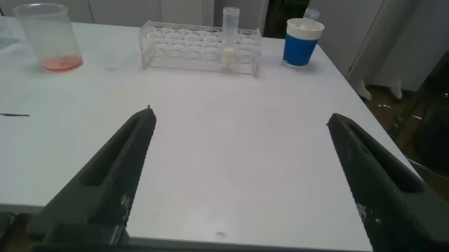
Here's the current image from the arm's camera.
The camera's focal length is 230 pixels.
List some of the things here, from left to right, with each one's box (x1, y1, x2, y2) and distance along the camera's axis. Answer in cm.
1. clear plastic beaker: [13, 4, 83, 71]; 38.4 cm
2. clear test tube rack: [139, 20, 262, 77]; 48.2 cm
3. clear plastic test tube: [222, 7, 240, 67]; 42.9 cm
4. blue paper cup: [283, 18, 324, 67]; 47.2 cm
5. clear plastic test tube: [300, 7, 320, 29]; 48.9 cm

